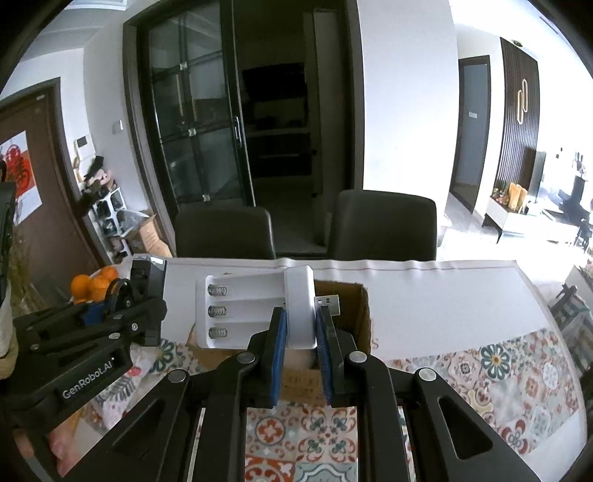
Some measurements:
[request] Estimate the distance between the camera and the point at (294, 121). A rough figure will do. Use a full sentence.
[reply] The point at (294, 121) appears at a camera distance of 2.7 m.
[request] Depth of the point at (420, 330) from the viewer? A rough figure will do. Use a full sentence.
[reply] From where the picture was taken, the point at (420, 330) is about 0.4 m away.
[request] Camera-to-point at (149, 192) range? A rough figure will do. Tell me briefly.
[reply] The depth at the point at (149, 192) is 1.5 m.
[request] Is the camera more than 0.6 m away from the point at (347, 126)?
[reply] Yes
[request] Please determine how far apart the point at (149, 192) and the point at (347, 126) are. A rough figure will do. Use a full sentence.
[reply] The actual distance between the point at (149, 192) and the point at (347, 126) is close to 1.5 m.
[request] I want the depth gap: how far behind the point at (195, 92) is the point at (162, 235)? A rough figure will do. Use a full sentence.
[reply] The point at (162, 235) is farther from the camera than the point at (195, 92) by 0.6 m.
[request] I want to know how far the point at (195, 92) is from the point at (420, 330). A rough figure will do. Use a full sentence.
[reply] The distance from the point at (195, 92) to the point at (420, 330) is 1.7 m.
